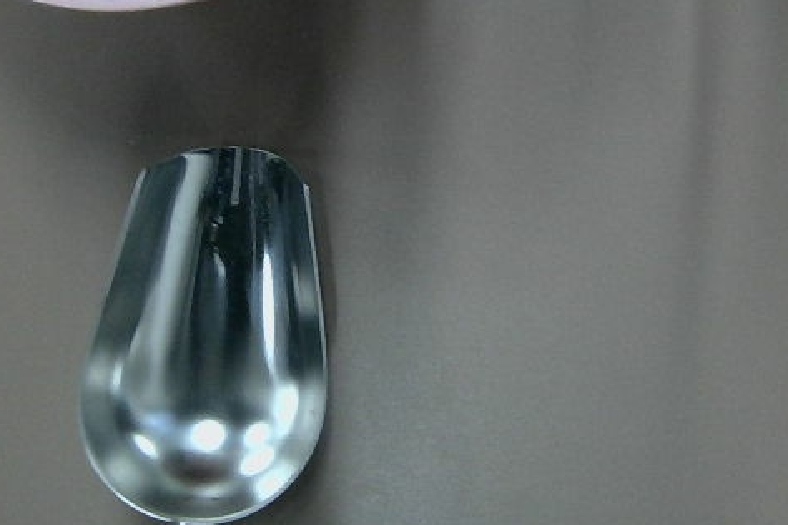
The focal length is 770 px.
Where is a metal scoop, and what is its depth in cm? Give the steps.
Location: (203, 387)
Endpoints: (88, 358), (325, 358)
Size in pixels = 325 - 88 = 237 px
Actual size ≈ 9.6 cm
Distance from the camera = focal length × actual size / size in pixels = 770 × 9.6 / 237 = 31.2 cm
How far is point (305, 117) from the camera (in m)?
0.340
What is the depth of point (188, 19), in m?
0.339
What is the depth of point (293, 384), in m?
0.326
